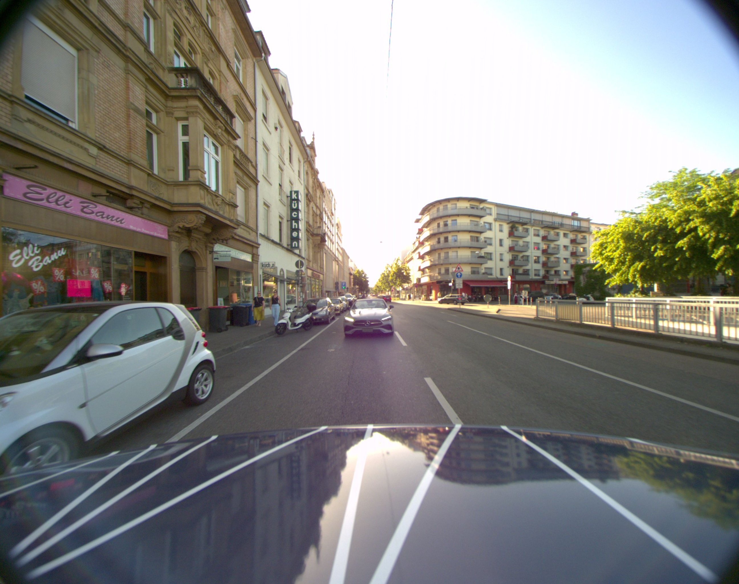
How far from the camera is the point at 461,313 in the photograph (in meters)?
21.6

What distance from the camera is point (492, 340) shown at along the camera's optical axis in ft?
29.5

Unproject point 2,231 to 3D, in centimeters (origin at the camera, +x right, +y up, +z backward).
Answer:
(-677, 116, -477)

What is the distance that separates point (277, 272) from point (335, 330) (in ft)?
28.8

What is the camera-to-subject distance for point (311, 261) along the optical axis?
2942 cm

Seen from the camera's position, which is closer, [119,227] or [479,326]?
[119,227]

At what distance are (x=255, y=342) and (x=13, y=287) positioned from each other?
555cm

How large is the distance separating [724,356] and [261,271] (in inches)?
722

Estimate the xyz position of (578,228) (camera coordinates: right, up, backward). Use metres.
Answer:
(45.46, 14.56, -56.80)

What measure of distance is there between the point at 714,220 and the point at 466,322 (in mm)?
14202

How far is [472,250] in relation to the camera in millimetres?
46556

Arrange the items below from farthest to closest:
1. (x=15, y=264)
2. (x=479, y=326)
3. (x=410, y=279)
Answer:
(x=410, y=279), (x=479, y=326), (x=15, y=264)

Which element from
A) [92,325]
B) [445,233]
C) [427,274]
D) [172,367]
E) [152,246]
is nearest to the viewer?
[92,325]

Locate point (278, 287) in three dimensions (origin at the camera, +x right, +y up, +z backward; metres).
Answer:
(-6.77, 0.53, -19.00)

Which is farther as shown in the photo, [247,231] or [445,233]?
[445,233]

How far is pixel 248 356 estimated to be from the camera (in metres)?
7.63

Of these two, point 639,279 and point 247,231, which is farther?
point 639,279

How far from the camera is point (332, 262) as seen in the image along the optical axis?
1818 inches

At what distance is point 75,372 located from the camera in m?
2.30

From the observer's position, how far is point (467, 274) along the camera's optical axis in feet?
146

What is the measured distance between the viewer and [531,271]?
53199 mm

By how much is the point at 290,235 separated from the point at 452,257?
3228 centimetres

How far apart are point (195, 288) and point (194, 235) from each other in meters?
2.16
